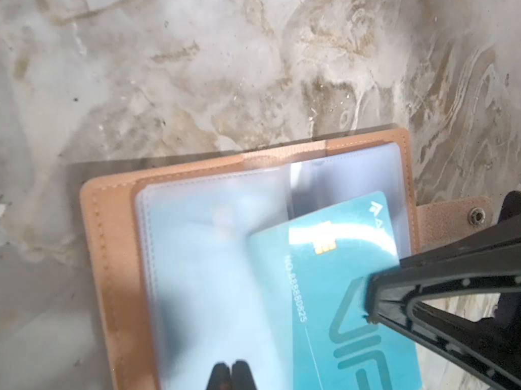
(1) What is the distance that the fingertips are from the teal VIP card near (355, 363)? (in meters) Return JSON.
Solution: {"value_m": 0.071}
